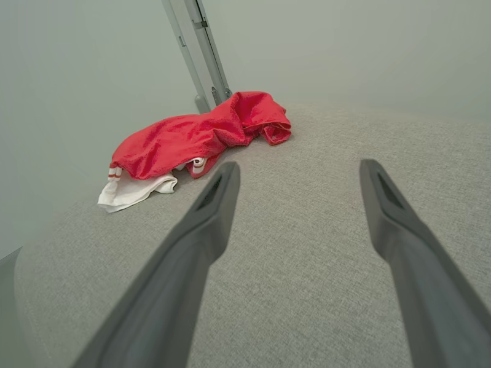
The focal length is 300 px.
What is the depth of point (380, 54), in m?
0.743
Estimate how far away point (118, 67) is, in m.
0.965
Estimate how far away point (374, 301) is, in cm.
20.8
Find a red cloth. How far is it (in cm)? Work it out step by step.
Location: (188, 136)
Endpoints: (123, 169), (284, 109)
Size in the image = sqrt((284 - 123)^2 + (169 - 109)^2) = 172 px
Actual size: about 23.1 cm
Depth = focal length * actual size / size in the image = 300 * 23.1 / 172 = 40.3 cm
